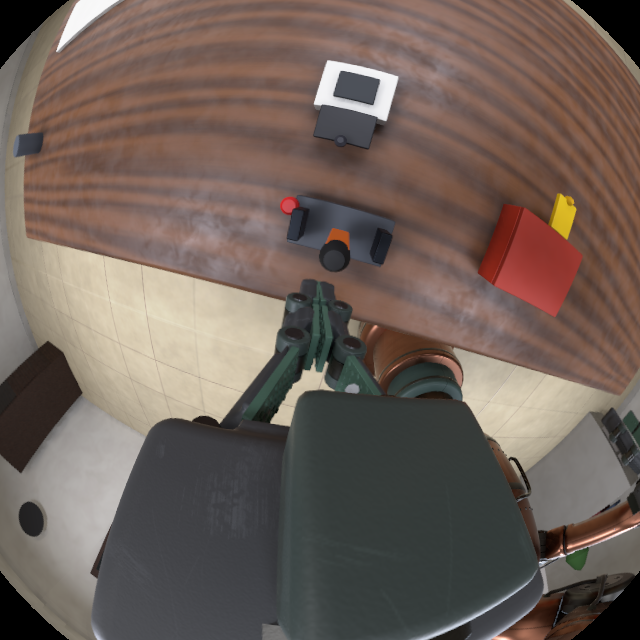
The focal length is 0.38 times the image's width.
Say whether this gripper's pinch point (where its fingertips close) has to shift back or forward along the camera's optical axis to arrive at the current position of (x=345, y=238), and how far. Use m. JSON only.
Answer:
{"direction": "forward", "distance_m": 0.073}

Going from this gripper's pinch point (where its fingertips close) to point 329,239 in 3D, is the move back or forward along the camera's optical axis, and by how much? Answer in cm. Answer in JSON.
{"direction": "forward", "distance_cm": 4.8}

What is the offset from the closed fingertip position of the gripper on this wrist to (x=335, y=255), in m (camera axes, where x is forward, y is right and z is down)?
(0.028, 0.016, -0.044)

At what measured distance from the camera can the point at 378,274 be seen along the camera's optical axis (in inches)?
14.77

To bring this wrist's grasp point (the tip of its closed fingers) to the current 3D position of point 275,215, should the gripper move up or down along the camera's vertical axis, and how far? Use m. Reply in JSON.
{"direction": "up", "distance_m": 0.149}

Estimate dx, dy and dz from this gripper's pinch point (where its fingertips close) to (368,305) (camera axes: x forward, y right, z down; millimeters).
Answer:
(231, 84, -14)

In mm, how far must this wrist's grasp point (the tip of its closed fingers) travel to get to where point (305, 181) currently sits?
240

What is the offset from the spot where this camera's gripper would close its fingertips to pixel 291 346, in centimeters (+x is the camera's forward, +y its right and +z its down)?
(-6.6, -0.9, 2.2)

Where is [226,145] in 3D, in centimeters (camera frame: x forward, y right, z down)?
(29.3, -14.5, -27.0)

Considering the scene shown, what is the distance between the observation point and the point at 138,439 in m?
2.476

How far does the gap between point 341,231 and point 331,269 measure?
9.8 cm

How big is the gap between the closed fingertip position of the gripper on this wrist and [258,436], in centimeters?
12.9

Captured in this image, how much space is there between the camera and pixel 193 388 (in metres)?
1.800

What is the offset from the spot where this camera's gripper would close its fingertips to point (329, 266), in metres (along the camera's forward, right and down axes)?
(0.033, 0.011, -0.035)

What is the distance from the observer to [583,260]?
0.946ft

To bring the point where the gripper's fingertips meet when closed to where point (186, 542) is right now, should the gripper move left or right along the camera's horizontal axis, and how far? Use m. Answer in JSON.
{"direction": "left", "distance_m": 0.018}

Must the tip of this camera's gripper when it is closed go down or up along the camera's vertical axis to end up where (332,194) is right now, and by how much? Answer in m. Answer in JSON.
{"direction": "up", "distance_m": 0.171}

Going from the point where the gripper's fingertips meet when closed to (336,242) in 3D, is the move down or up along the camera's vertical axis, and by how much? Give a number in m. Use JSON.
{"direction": "up", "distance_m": 0.057}

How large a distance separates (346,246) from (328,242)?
0.053ft
